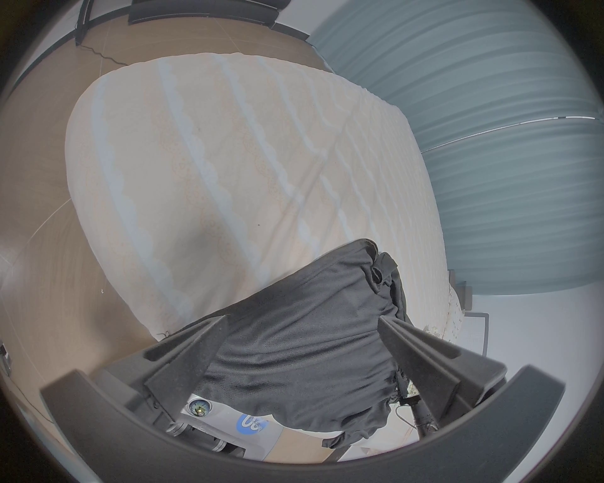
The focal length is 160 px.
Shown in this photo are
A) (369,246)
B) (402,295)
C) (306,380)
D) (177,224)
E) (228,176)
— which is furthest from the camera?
(402,295)

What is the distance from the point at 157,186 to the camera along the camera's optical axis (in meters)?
0.101

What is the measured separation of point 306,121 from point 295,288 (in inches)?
9.23

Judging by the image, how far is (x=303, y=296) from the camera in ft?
0.555

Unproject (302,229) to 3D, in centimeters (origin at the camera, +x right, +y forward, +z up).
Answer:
(0.1, 18.9, 1.3)

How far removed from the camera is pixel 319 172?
0.703 ft

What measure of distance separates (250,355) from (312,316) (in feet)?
0.262

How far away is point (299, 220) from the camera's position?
18.8 cm

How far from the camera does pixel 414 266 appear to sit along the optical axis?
0.449 meters

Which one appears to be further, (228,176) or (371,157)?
(371,157)

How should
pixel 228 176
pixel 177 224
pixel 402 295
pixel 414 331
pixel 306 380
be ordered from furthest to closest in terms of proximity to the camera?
pixel 402 295 → pixel 306 380 → pixel 228 176 → pixel 177 224 → pixel 414 331

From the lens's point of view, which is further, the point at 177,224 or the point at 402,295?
the point at 402,295

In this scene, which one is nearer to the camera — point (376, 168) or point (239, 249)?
point (239, 249)

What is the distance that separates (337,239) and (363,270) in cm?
7.3

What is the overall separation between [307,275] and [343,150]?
229 mm

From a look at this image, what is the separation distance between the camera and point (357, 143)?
0.304 metres

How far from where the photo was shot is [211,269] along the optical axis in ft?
0.410

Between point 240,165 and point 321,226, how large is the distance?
0.120m

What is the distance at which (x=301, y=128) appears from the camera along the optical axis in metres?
0.203

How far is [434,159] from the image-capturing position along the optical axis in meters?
1.067

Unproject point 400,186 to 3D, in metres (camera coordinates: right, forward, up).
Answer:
(0.303, 0.437, 0.167)

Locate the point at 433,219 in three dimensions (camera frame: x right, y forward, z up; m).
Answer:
(0.756, 0.776, 0.126)

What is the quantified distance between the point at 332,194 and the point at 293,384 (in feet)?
0.822
